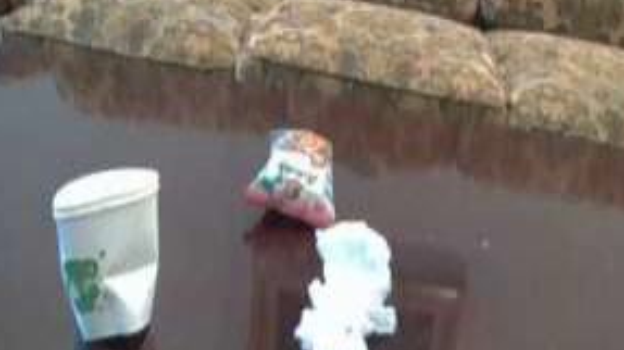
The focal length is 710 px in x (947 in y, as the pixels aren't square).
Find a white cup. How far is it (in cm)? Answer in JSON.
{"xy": [105, 209], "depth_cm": 47.5}
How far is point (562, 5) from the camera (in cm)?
186.8
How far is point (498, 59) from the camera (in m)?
1.690
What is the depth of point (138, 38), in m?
1.423
